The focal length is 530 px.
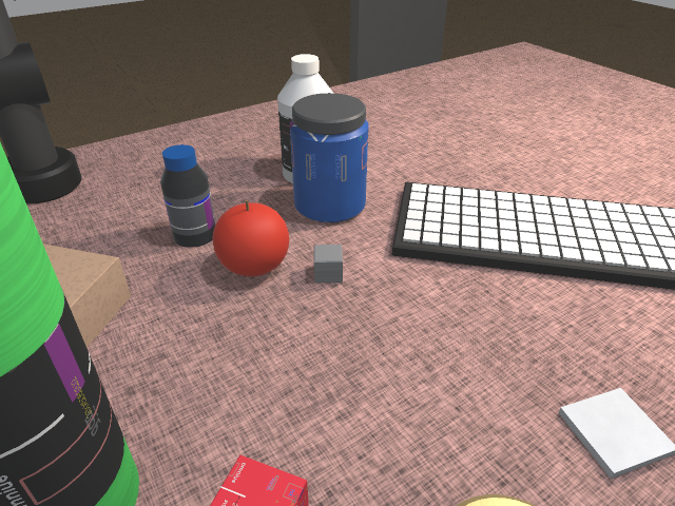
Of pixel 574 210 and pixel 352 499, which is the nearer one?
pixel 352 499

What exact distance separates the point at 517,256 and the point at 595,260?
7.1 centimetres

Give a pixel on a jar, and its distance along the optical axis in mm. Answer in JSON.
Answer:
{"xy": [329, 156], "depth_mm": 523}

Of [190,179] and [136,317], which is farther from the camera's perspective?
[190,179]

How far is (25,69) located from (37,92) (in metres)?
0.03

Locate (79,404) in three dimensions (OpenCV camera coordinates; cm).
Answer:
(-12.7, 7.4, 26.1)

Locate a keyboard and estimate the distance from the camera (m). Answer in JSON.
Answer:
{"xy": [538, 234], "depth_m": 0.537}

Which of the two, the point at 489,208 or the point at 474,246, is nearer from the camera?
the point at 474,246

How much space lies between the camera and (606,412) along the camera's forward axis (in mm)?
377

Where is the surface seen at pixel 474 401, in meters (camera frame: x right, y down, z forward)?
(0.101, 0.110, 0.393)

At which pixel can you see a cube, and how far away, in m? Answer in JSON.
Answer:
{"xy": [328, 264], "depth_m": 0.484}

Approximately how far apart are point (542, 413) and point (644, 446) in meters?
0.07

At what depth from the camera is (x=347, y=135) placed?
1.699 feet

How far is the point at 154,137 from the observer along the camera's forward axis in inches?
29.44

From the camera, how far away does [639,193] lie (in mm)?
628

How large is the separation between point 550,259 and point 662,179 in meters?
0.27

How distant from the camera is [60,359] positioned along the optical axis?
242mm

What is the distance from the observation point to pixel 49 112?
2.50 meters

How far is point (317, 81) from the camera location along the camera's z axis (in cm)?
58.6

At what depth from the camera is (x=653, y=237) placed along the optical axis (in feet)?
1.73

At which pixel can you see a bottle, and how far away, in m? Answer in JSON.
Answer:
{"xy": [187, 197], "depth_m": 0.508}
